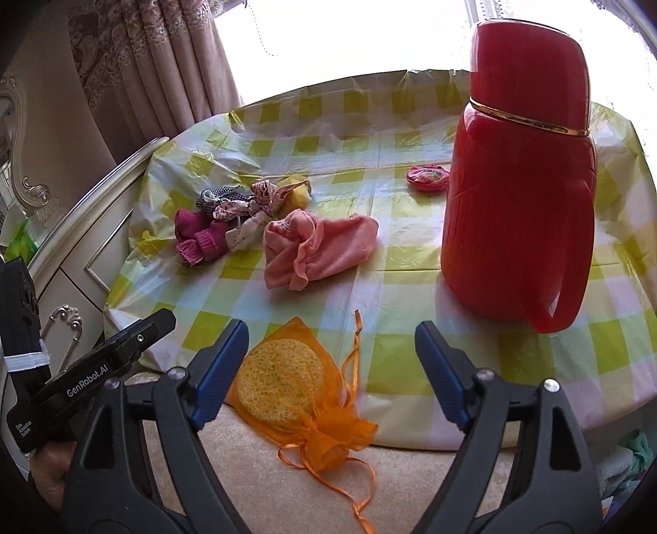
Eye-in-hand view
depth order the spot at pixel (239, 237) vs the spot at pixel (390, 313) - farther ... The spot at pixel (239, 237).
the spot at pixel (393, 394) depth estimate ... 17 cm.
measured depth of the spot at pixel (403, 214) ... 33 cm.
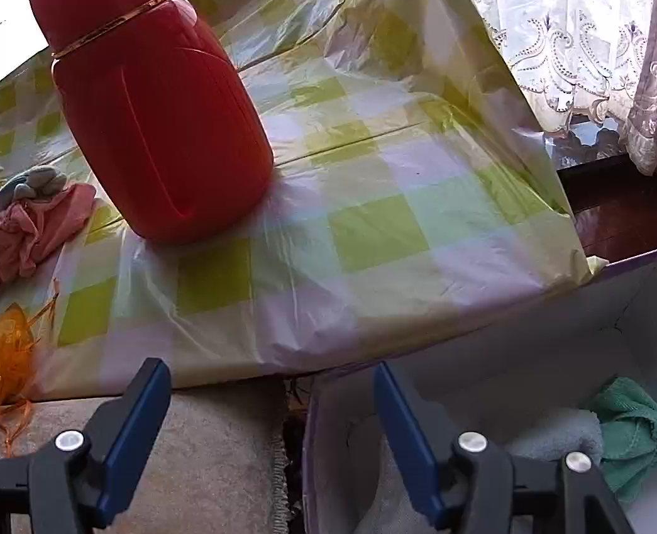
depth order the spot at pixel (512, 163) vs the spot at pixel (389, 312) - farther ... The spot at pixel (512, 163).
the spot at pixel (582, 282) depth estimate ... 20 cm.
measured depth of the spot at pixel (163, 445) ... 17 cm.
